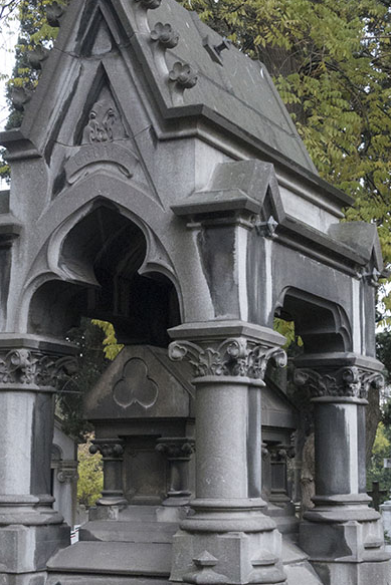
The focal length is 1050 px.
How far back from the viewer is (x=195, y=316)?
5.20m

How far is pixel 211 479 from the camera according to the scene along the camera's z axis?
505 centimetres

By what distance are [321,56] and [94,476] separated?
2305 centimetres

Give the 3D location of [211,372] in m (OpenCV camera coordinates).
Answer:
(0.08, 0.39, 5.13)

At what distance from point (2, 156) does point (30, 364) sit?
1148mm

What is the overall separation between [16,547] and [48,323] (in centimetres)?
125

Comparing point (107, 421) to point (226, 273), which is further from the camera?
point (107, 421)

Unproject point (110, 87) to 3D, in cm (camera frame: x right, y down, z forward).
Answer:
(-46, -109, 561)

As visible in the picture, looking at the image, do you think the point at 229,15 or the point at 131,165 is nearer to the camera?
the point at 131,165

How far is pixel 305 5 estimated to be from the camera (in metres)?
10.1

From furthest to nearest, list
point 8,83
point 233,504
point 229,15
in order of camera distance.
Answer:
point 8,83 → point 229,15 → point 233,504

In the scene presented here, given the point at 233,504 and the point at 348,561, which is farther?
the point at 348,561

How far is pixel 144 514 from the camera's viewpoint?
19.8 ft

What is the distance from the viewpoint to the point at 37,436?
224 inches

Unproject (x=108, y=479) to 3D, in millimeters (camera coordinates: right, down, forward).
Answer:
(-531, 1137, 6316)

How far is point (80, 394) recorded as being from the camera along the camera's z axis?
20.4 meters

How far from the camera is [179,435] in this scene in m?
6.09

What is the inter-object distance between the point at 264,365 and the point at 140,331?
1.89m

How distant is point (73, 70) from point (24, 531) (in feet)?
8.15

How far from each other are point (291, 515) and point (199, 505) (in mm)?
2197

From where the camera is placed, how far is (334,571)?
255 inches

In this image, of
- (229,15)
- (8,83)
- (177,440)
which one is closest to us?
(177,440)

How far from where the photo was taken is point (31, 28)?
1332cm
